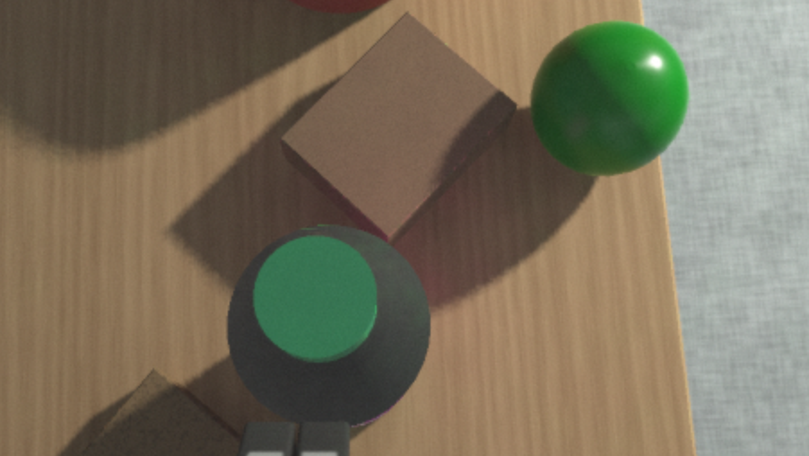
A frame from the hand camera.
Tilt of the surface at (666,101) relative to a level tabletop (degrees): 38 deg
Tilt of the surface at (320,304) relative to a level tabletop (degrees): 0 deg
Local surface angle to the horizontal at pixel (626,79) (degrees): 9 deg
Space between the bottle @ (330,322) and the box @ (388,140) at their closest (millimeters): 22 mm
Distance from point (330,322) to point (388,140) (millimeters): 180 mm
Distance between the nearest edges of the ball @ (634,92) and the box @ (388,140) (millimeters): 5 mm
